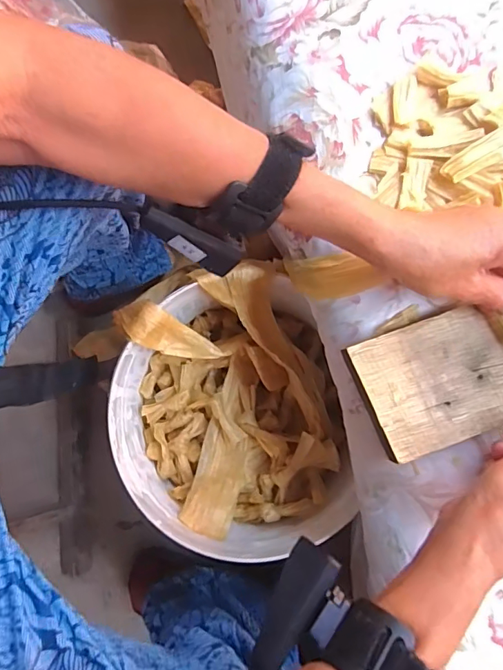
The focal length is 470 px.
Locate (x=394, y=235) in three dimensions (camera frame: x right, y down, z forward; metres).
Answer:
(0.080, -0.057, 0.262)

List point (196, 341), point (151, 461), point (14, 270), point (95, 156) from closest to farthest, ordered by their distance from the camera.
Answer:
point (95, 156) → point (14, 270) → point (196, 341) → point (151, 461)

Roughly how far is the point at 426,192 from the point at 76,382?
373 millimetres

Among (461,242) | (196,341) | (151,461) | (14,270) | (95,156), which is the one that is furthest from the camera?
(151,461)

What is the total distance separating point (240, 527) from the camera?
48.7 centimetres

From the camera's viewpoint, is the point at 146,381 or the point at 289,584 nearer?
the point at 289,584

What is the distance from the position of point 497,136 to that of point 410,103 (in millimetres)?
67

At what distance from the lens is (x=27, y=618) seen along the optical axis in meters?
0.301

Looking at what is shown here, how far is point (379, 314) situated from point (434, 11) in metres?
0.252

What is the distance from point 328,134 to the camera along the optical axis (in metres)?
0.357

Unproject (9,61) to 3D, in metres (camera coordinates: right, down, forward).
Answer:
(-0.105, -0.119, 0.190)

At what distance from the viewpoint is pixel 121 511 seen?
0.664 meters

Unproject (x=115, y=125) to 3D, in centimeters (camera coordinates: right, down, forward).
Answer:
(-6.6, -10.3, 21.9)

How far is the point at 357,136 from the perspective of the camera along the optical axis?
35.3cm

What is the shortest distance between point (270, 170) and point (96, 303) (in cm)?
50.0

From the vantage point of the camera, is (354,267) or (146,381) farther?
(146,381)

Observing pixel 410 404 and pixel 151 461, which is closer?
pixel 410 404

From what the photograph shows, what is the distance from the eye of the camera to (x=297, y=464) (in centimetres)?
47.1

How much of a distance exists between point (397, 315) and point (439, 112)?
0.166 metres

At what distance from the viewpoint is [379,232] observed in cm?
26.2

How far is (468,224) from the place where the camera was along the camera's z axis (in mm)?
274

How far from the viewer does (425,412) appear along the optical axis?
1.077 feet
